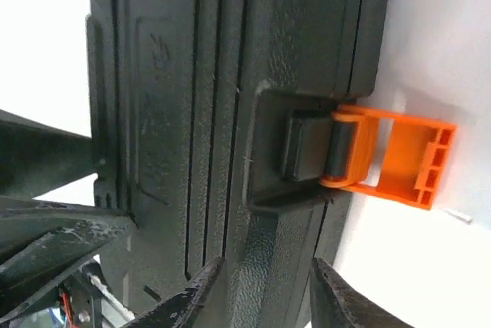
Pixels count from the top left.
Taken left-right from the claw, the orange latch at column 393, row 161 is located 2.2 inches to the right.
Measured from the camera, the orange latch at column 393, row 161 is 6.7 inches away.
